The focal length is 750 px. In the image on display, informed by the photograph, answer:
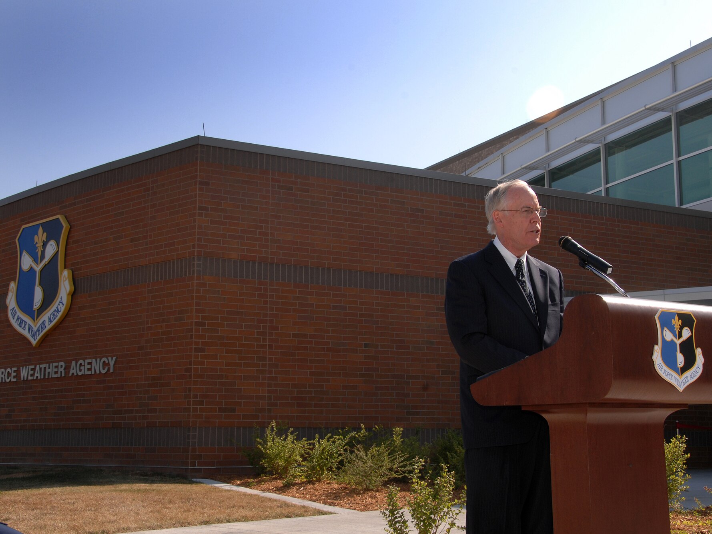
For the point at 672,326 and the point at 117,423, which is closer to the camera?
the point at 672,326

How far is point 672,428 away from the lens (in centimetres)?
1480

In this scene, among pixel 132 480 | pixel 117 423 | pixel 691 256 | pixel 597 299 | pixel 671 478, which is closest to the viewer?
pixel 597 299

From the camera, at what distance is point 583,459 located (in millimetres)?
2529

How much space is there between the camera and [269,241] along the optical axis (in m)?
12.4

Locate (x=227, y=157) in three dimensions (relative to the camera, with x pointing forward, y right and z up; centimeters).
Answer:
(1240, -213, 180)

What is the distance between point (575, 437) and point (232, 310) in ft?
32.2

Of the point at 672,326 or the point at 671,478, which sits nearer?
the point at 672,326

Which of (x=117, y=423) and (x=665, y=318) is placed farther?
(x=117, y=423)

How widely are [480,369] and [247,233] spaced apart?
31.4 feet

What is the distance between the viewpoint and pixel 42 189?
14.6 meters

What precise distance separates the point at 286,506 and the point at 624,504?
5.96 m

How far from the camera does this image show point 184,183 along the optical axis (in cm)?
1231

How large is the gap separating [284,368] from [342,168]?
143 inches

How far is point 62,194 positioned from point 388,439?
785 centimetres

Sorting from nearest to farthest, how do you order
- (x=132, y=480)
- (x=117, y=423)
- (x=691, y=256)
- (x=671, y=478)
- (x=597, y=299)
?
(x=597, y=299), (x=671, y=478), (x=132, y=480), (x=117, y=423), (x=691, y=256)

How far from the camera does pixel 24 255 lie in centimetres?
1466

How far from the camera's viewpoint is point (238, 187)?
12.3 meters

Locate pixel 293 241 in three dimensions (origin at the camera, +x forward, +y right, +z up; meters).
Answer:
(12.56, -1.05, 0.43)

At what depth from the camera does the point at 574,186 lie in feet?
64.1

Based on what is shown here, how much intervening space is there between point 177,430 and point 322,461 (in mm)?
2779

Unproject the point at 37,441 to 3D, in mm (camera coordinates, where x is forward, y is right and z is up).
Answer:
(13525, -5729, -3138)

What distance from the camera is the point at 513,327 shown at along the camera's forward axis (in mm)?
3229
